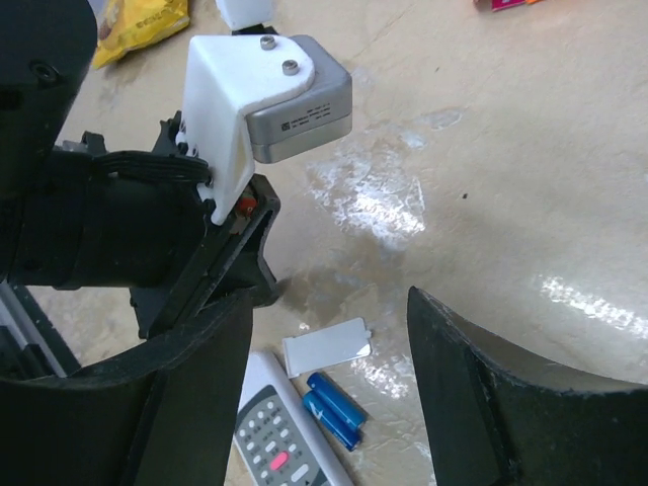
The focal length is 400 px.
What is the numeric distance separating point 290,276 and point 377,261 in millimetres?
68

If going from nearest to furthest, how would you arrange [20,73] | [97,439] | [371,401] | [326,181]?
[97,439], [20,73], [371,401], [326,181]

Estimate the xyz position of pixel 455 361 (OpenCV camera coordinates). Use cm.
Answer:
(2.8, 2.6, 9.1)

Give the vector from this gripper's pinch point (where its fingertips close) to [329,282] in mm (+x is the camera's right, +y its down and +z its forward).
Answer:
(0, 5, 119)

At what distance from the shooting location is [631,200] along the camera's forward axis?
19.1cm

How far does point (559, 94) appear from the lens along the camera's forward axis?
21.9cm

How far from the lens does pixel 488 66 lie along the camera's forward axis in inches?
9.61

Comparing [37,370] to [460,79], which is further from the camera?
[37,370]

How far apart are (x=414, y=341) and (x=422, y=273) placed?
0.11 m

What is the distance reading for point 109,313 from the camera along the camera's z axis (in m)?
0.39

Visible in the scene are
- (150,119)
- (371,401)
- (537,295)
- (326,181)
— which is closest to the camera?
(537,295)

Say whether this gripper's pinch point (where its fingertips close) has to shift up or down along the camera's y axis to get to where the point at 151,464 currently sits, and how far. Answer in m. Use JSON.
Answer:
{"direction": "down", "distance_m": 0.020}

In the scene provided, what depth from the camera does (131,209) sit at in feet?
0.51

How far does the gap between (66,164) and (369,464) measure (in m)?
0.21

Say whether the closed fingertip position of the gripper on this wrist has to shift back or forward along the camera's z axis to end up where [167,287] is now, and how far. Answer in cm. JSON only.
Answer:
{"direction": "forward", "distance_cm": 2.7}

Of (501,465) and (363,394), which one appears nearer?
(501,465)

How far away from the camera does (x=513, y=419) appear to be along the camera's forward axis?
0.204 ft

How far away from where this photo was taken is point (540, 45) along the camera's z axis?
0.23 metres

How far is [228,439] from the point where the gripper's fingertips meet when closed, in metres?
0.06

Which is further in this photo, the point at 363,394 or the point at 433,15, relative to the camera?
the point at 433,15

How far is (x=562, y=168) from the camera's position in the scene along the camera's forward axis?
0.21 meters

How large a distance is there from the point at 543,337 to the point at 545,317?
0.01 meters

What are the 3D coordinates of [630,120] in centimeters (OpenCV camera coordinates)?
(15.1, -6.5, 19.9)

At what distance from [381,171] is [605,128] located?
0.415ft

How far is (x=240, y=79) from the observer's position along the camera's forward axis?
0.436 ft

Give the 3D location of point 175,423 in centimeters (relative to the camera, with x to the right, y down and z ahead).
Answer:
(-3.1, 3.4, 7.7)

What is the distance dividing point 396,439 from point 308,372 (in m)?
0.07
